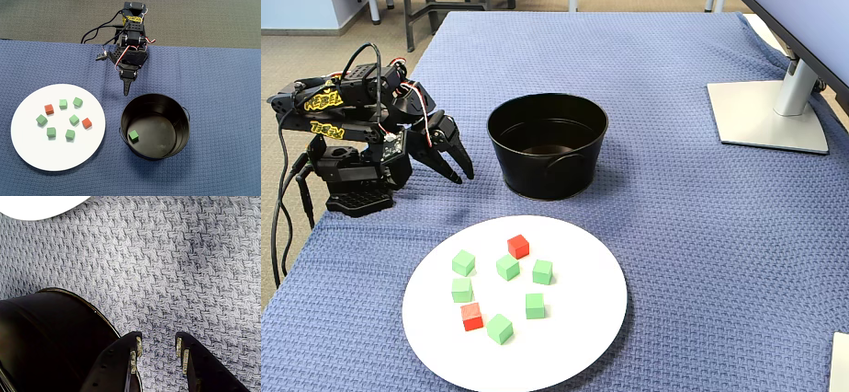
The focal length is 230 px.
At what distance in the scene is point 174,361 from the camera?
0.582 ft
